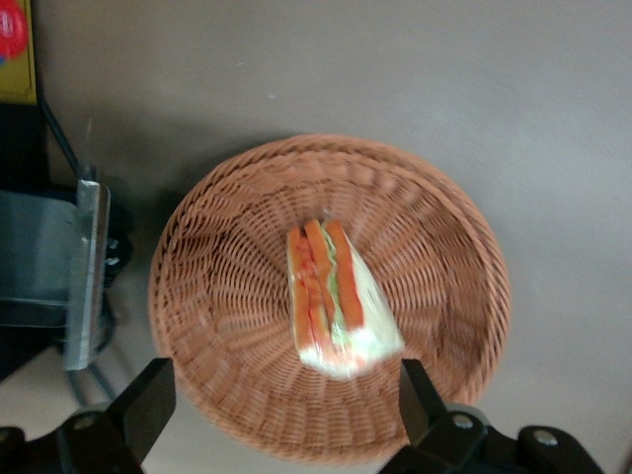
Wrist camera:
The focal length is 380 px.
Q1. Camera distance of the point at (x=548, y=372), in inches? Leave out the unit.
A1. 14.8

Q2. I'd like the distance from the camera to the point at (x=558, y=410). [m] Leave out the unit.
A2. 0.387

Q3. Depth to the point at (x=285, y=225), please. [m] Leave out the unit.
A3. 0.331

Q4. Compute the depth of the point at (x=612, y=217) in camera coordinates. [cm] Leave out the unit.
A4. 33.0

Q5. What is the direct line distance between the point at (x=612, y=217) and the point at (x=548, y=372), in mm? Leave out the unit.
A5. 160

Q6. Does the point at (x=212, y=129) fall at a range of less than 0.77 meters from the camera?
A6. yes

